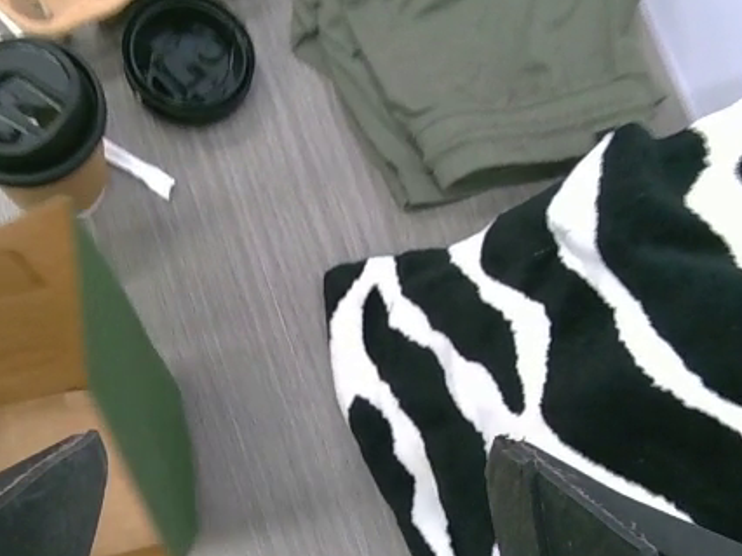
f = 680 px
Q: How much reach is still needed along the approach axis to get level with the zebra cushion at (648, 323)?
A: That'd be 14.3 centimetres.
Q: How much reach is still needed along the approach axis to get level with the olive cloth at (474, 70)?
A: That'd be 40.7 centimetres.
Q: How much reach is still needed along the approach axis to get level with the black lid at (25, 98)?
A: That'd be 26.9 centimetres.
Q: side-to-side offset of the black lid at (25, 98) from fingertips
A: It's 15.3 centimetres left.
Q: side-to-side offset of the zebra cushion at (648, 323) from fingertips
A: 16.2 centimetres right, roughly.
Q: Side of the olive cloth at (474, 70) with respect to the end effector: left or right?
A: From what I can see, right.
